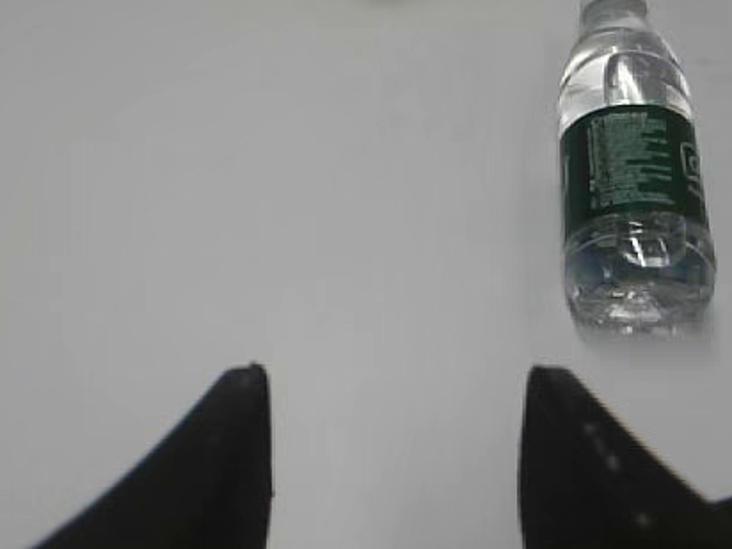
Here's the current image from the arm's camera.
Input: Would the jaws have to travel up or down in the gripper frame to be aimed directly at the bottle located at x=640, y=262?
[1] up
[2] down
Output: [2]
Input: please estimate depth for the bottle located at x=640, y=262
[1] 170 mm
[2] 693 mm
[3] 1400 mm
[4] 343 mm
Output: [4]
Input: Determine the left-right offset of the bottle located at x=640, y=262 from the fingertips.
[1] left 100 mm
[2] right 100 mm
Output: [2]
